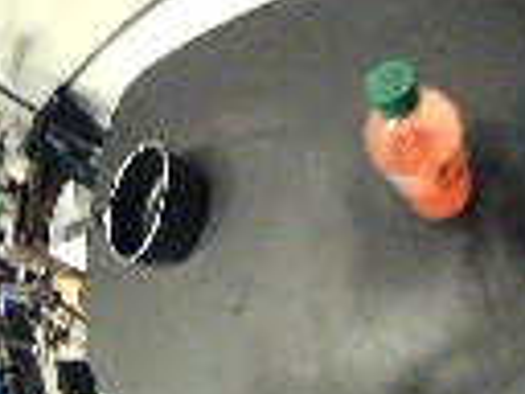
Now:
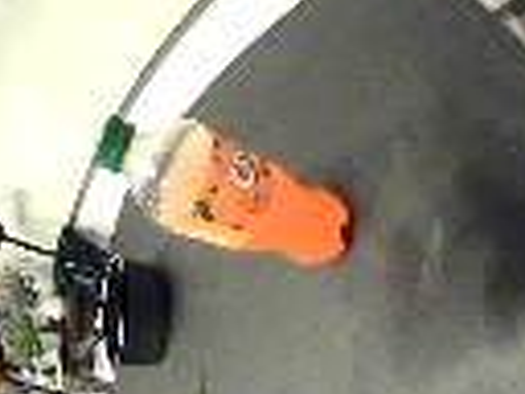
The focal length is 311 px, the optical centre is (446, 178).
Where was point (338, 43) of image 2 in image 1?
[459, 21]
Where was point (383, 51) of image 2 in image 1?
[507, 53]
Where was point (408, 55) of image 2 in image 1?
out of view
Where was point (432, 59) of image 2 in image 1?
out of view
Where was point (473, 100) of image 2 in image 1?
out of view
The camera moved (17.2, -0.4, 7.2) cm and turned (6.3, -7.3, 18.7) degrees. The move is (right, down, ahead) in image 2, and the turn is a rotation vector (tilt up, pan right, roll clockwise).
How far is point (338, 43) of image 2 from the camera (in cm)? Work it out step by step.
Same point in image 1: (459, 21)
Lens distortion: too large to triangulate
Depth by eye ≈ 43.4 cm
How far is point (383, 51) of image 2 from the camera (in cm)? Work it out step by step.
Same point in image 1: (507, 53)
Lens distortion: too large to triangulate
Depth by eye ≈ 38.0 cm
